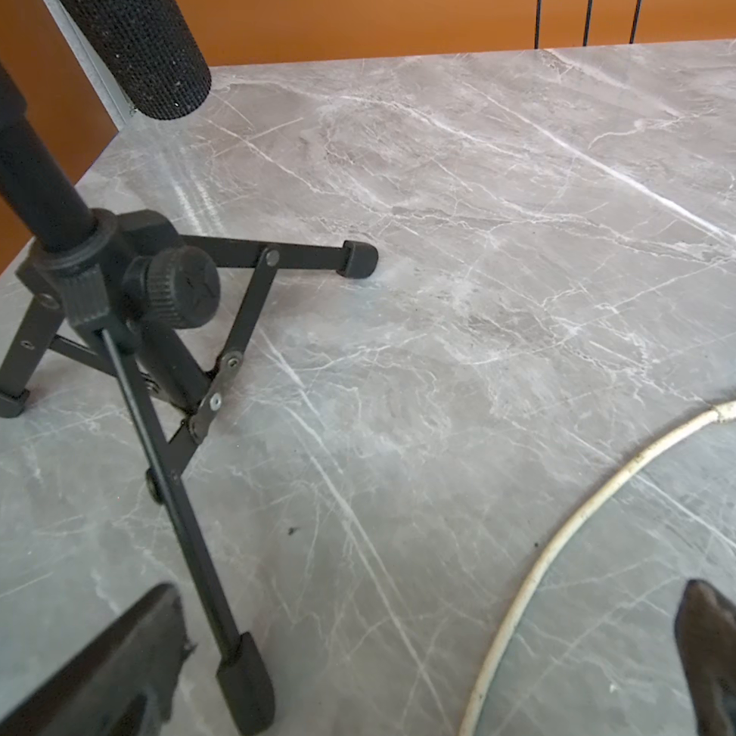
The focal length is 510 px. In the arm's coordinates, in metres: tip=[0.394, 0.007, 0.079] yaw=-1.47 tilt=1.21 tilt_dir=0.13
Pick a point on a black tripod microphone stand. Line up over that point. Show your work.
Black tripod microphone stand: pixel (131, 284)
Spot straight below the gripper: (449, 678)
Offset right in the image: about -0.078 m
Offset up in the image: about 0.069 m
Image right, in the arm's axes = (cos(yaw), sin(yaw)) = (cos(-1.47), sin(-1.47)) = (0.101, -0.995)
Image up, in the arm's axes = (-sin(yaw), cos(yaw)) = (0.995, 0.101)
Move = offset right * image right + offset up * image up = -0.078 * (0.101, -0.995) + 0.069 * (0.995, 0.101) = (0.061, 0.085) m
Target = tip + move = (0.394, 0.007) + (0.061, 0.085) = (0.455, 0.092) m
Length of the move = sqrt(0.061^2 + 0.085^2) = 0.105 m
Lined up before moving (within 0.02 m)? 0.105 >= 0.02, so no
